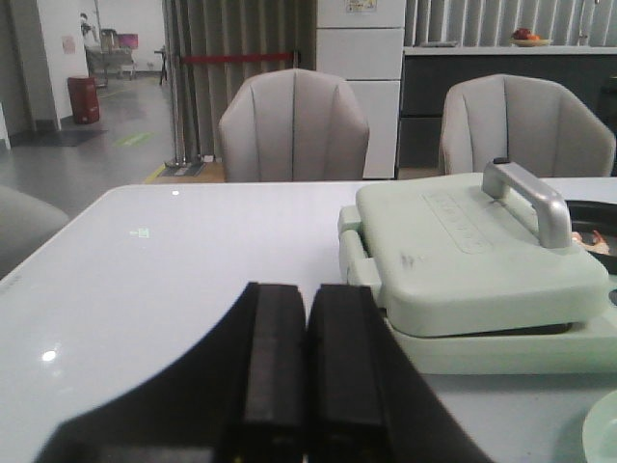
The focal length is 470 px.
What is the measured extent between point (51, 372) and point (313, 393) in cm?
41.1

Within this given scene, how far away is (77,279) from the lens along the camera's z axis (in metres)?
0.568

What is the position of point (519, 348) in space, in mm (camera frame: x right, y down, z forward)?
(156, 103, 354)

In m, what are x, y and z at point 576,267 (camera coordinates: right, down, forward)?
(0.200, 0.043, 0.357)

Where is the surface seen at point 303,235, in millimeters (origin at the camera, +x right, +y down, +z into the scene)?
(-9, 38, 686)

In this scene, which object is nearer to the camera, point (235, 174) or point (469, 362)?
point (469, 362)

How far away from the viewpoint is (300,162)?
1658mm

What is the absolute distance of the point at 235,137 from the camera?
1.549m

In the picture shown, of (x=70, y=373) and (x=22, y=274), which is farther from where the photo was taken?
(x=22, y=274)

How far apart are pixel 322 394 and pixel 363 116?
4.957 feet

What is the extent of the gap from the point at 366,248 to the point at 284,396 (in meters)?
0.396

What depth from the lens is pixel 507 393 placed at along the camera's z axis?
0.381 meters

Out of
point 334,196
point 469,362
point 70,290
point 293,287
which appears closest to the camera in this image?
point 293,287

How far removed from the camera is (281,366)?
0.276ft

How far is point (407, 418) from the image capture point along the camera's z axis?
0.072 m

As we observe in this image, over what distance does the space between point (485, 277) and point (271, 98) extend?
135.3cm

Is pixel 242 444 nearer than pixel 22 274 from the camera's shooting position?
Yes

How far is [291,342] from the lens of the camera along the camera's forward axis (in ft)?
0.299

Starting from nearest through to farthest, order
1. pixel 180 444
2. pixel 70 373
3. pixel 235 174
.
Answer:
pixel 180 444 → pixel 70 373 → pixel 235 174

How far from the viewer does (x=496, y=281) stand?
0.353m

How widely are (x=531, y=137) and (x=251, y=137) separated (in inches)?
34.24

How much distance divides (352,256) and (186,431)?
383 millimetres

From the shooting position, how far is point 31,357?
42.8 cm
